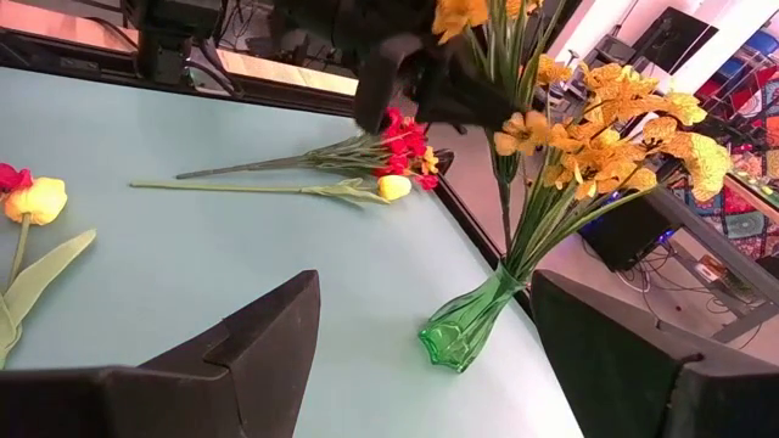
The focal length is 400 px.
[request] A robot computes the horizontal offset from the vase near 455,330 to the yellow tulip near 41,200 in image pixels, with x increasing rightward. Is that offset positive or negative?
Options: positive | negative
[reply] negative
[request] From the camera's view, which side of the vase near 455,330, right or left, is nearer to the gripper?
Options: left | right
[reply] left
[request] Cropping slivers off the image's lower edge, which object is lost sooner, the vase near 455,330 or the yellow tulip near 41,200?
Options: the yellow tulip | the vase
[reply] the vase
